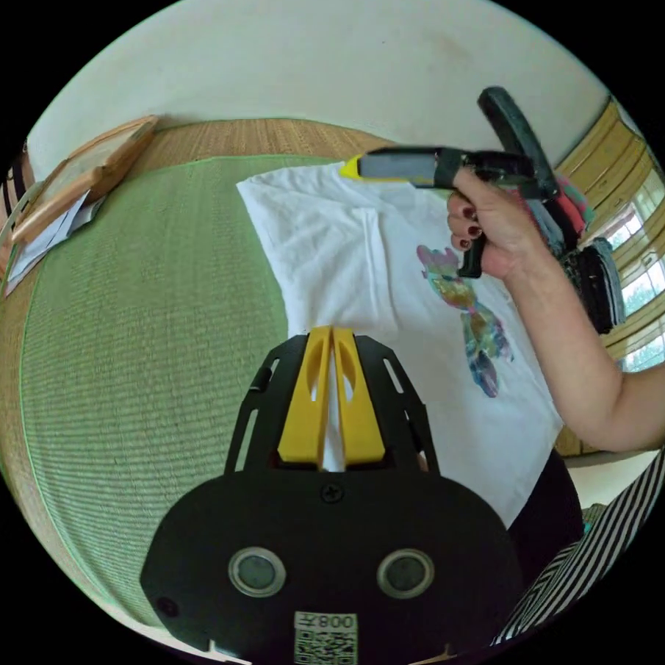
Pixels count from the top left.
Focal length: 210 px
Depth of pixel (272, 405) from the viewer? 3.0 inches
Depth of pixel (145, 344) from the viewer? 6.2 inches
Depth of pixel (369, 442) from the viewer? 2.5 inches
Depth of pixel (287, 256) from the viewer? 9.1 inches
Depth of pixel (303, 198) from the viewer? 11.2 inches
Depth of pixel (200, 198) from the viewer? 9.1 inches
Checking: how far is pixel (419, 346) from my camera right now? 9.5 inches
